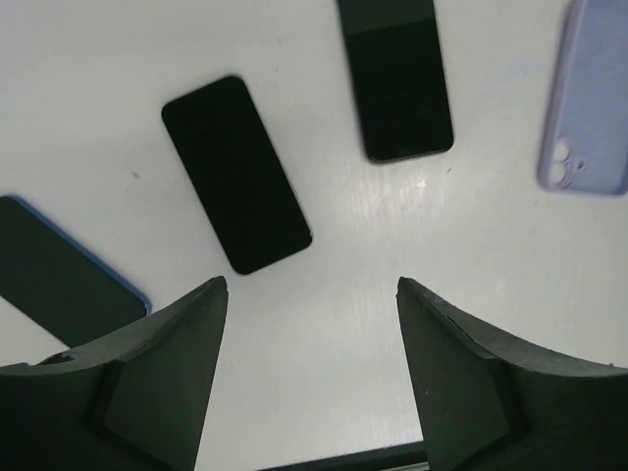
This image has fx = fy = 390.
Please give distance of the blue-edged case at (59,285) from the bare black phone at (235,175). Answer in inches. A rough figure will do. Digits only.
6
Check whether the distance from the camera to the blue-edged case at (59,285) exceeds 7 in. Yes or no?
Yes
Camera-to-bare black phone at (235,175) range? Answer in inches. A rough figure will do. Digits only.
12
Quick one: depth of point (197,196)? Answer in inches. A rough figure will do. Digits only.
12
